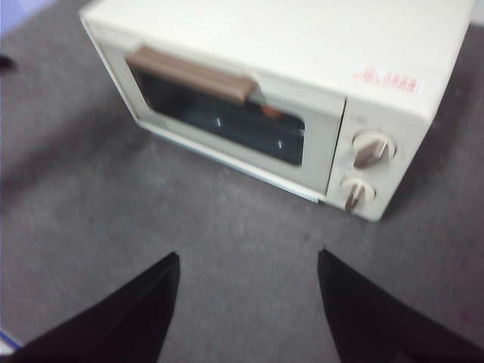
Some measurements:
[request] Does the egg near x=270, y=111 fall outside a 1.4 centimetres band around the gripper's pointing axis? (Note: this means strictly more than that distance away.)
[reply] yes
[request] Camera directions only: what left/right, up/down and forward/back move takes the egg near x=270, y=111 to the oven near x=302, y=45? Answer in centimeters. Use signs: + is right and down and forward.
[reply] [2.6, -4.9, -4.3]
